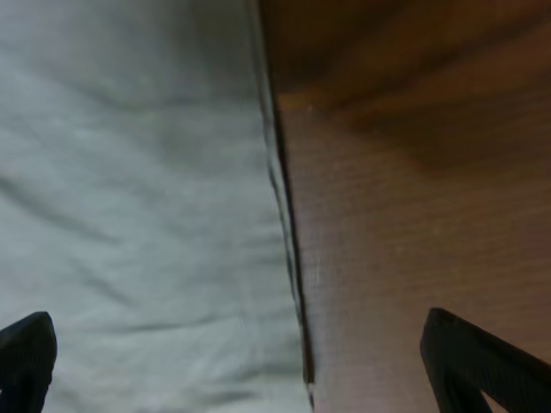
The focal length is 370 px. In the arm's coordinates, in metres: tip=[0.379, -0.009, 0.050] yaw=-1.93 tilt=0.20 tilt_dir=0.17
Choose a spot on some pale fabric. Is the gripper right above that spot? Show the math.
Pale fabric: pixel (74, 156)
Spot straight below the gripper: (250, 254)
Offset right in the picture ≈ -0.071 m
Offset up in the picture ≈ 0.038 m
Picture right, in the arm's axes = (cos(yaw), sin(yaw)) = (cos(-1.93), sin(-1.93)) = (-0.352, -0.936)
Picture up, in the arm's axes = (-sin(yaw), cos(yaw)) = (0.936, -0.352)
Move = offset right * picture right + offset up * picture up = -0.071 * (-0.352, -0.936) + 0.038 * (0.936, -0.352) = (0.061, 0.053) m
Target = tip + move = (0.379, -0.009) + (0.061, 0.053) = (0.440, 0.044) m
Distance to move = sqrt(0.061^2 + 0.053^2) = 0.081 m
Lined up (within 0.02 m)? 0.081 >= 0.02, so no
